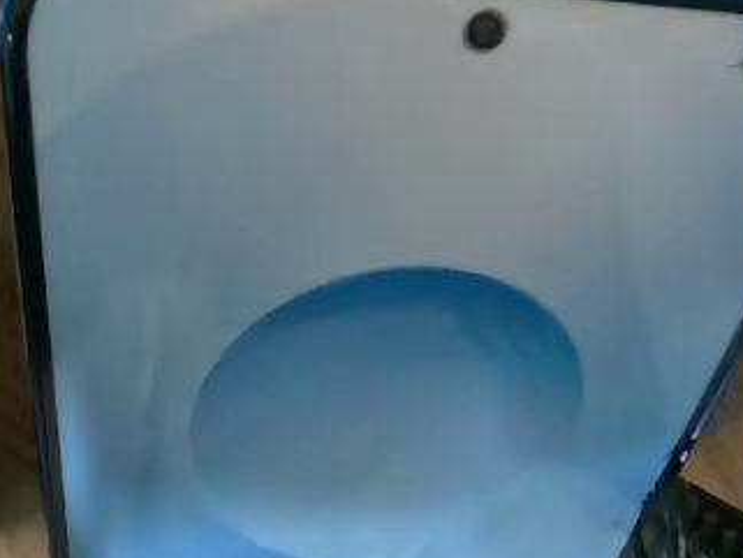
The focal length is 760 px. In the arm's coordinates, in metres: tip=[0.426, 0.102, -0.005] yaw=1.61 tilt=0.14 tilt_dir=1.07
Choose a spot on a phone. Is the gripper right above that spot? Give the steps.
Phone: at (420, 179)
Spot straight below the gripper: (291, 518)
Gap right in the image ≈ 0.013 m
Gap up in the image ≈ 0.047 m
Image right, in the arm's axes = (cos(yaw), sin(yaw)) = (cos(1.61), sin(1.61)) = (-0.039, 0.999)
Image up, in the arm's axes = (-sin(yaw), cos(yaw)) = (-0.999, -0.039)
Move = gap right × image right + gap up × image up = 0.013 × (-0.039, 0.999) + 0.047 × (-0.999, -0.039) = (-0.047, 0.011) m
Target = tip + move = (0.426, 0.102) + (-0.047, 0.011) = (0.379, 0.113) m
Length of the move = √((-0.047)² + 0.011²) = 0.048 m
Lined up (within 0.02 m)? 0.048 ≥ 0.02, so no
